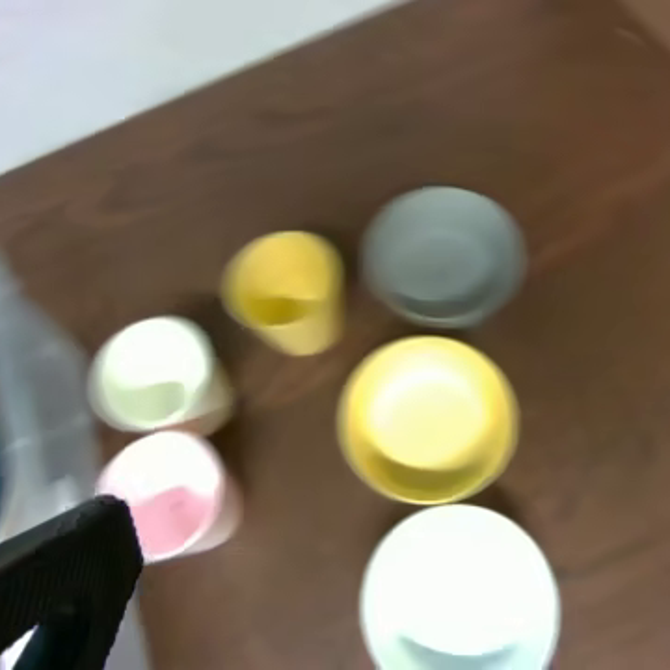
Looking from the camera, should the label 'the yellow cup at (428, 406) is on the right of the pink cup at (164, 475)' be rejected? no
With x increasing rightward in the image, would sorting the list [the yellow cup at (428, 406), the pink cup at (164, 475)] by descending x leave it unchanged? yes
